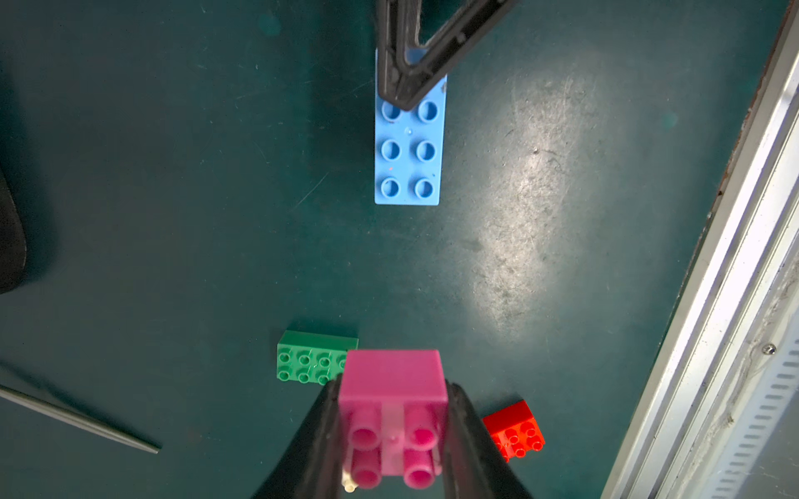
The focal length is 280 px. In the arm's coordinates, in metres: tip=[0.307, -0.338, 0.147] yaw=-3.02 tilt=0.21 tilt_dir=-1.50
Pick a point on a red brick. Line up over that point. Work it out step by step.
Red brick: pixel (514, 430)
Going straight down, the gripper lands at: (396, 401)
Offset right in the picture ≈ 0.106 m
Offset up in the picture ≈ -0.144 m
Picture right, in the arm's axes = (cos(yaw), sin(yaw)) = (cos(-3.02), sin(-3.02)) = (-0.993, -0.121)
Picture up, in the arm's axes = (-sin(yaw), cos(yaw)) = (0.121, -0.993)
Move = offset right × picture right + offset up × picture up = 0.106 × (-0.993, -0.121) + (-0.144) × (0.121, -0.993) = (-0.123, 0.130) m
Target = tip + move = (0.307, -0.338) + (-0.123, 0.130) = (0.184, -0.208) m
Length of the move = √((-0.123)² + 0.130²) = 0.179 m
Lined up already (within 0.02 m)? 0.179 ≥ 0.02, so no
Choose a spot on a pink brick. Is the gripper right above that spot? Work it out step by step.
Pink brick: pixel (392, 375)
Going straight down, the gripper lands at: (396, 401)
Offset right in the picture ≈ -0.001 m
Offset up in the picture ≈ 0.013 m
Picture right, in the arm's axes = (cos(yaw), sin(yaw)) = (cos(-3.02), sin(-3.02)) = (-0.993, -0.121)
Picture up, in the arm's axes = (-sin(yaw), cos(yaw)) = (0.121, -0.993)
Move = offset right × picture right + offset up × picture up = -0.001 × (-0.993, -0.121) + 0.013 × (0.121, -0.993) = (0.003, -0.013) m
Target = tip + move = (0.307, -0.338) + (0.003, -0.013) = (0.310, -0.351) m
Length of the move = √(0.003² + (-0.013)²) = 0.013 m
Lined up (within 0.02 m)? 0.013 < 0.02, so yes
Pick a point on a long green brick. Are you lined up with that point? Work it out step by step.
Long green brick: pixel (310, 360)
Going straight down, the gripper lands at: (396, 401)
Offset right in the picture ≈ -0.068 m
Offset up in the picture ≈ -0.070 m, ignoring height (the point only appears above the landing spot because of the viewpoint)
Picture right, in the arm's axes = (cos(yaw), sin(yaw)) = (cos(-3.02), sin(-3.02)) = (-0.993, -0.121)
Picture up, in the arm's axes = (-sin(yaw), cos(yaw)) = (0.121, -0.993)
Move = offset right × picture right + offset up × picture up = -0.068 × (-0.993, -0.121) + (-0.070) × (0.121, -0.993) = (0.059, 0.078) m
Target = tip + move = (0.307, -0.338) + (0.059, 0.078) = (0.366, -0.260) m
Length of the move = √(0.059² + 0.078²) = 0.098 m
Lined up (within 0.02 m)? 0.098 ≥ 0.02, so no
